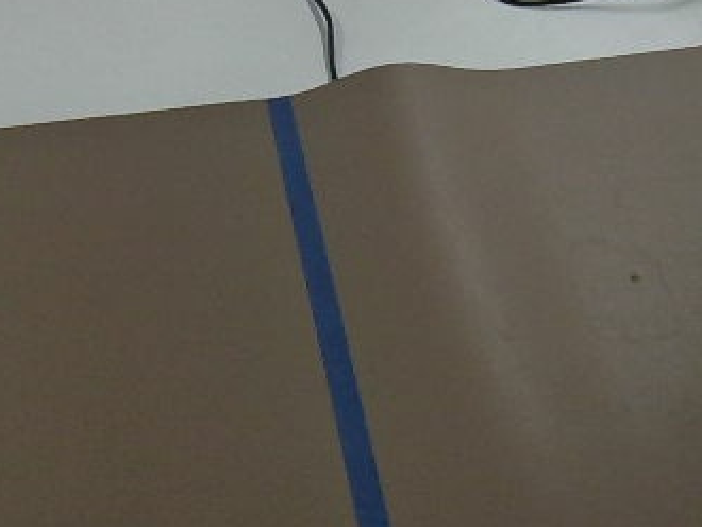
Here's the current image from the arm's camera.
> How far from the camera would you say the point at (x=675, y=270) is? Answer in a sentence.
As far as I can tell, the point at (x=675, y=270) is 38.2cm from the camera.
> Need the camera-distance difference: the point at (x=105, y=179) minus the point at (x=428, y=426). Answer in a sentence.
With the point at (x=428, y=426) set to zero depth, the point at (x=105, y=179) sits at 5.4cm.
> Tell me the distance between the camera and the point at (x=254, y=313). Answer in a sentence.
From where the picture was taken, the point at (x=254, y=313) is about 36.6cm away.
> Range to the point at (x=101, y=215)? Answer in a sentence.
Seen from the camera, the point at (x=101, y=215) lies at a depth of 38.7cm.
